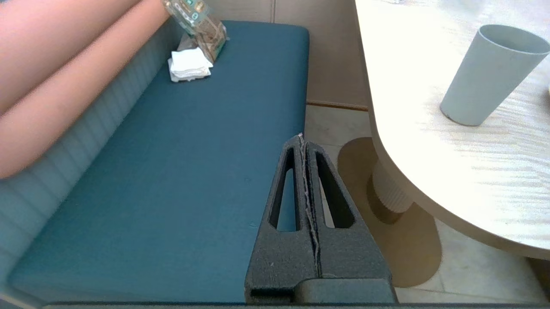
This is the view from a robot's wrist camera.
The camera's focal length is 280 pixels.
- Find the depth of the point at (471, 101). Give it in cm. Roughly is fine. Answer in JSON.
- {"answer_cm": 36}
- Quick one: depth of the cup at (489, 79)? Give it in cm. Roughly is fine. Answer in JSON.
- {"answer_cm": 33}
- Work out how far the point at (5, 161) is from the camera's viewpoint. Give it in cm. Roughly is fine. Answer in JSON.
- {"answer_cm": 46}
- Which is at less depth: the point at (347, 110) or the point at (498, 79)? Answer in JSON.
- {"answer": "point at (498, 79)"}
- How far back from the lens is the point at (312, 74)? Give it in cm. Roughly is fine. Answer in JSON.
- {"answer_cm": 158}
